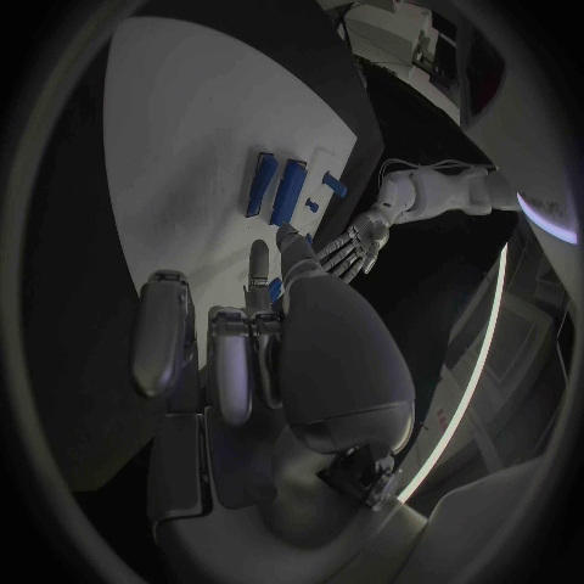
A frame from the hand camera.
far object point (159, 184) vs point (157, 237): point (157, 237)
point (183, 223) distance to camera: 5 inches
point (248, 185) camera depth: 6 inches
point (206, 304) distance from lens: 8 inches
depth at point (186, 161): 4 inches
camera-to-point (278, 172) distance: 6 inches
